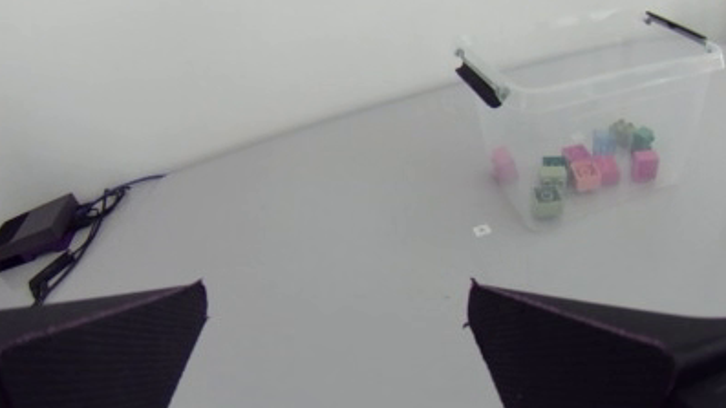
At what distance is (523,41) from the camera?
445mm

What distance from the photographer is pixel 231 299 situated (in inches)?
17.82

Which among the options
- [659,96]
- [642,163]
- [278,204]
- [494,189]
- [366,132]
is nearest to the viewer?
[659,96]

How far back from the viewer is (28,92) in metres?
0.581

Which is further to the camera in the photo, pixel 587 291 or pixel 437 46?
pixel 437 46

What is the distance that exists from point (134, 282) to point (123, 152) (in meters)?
0.320

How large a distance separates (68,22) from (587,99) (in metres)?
0.769

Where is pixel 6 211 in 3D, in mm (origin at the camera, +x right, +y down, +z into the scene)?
(-830, 28, 706)

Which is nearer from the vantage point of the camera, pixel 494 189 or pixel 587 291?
pixel 587 291

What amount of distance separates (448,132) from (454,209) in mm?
179

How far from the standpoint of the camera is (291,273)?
18.35 inches

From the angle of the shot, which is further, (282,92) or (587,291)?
(282,92)

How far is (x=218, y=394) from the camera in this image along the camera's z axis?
35.4cm

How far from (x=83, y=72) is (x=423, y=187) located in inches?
24.38

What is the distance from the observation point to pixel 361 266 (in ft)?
1.478

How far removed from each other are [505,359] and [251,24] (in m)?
0.667

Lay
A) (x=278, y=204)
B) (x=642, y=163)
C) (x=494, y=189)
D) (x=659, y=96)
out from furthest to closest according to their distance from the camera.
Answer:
(x=278, y=204) > (x=494, y=189) > (x=642, y=163) > (x=659, y=96)

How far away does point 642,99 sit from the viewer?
313 millimetres

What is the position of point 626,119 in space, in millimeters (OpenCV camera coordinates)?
(252, -76, 332)

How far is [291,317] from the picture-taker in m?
0.415

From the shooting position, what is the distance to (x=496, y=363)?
0.093 metres

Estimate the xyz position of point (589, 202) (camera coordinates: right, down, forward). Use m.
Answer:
(0.251, 0.000, 0.410)

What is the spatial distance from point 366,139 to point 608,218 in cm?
38.7
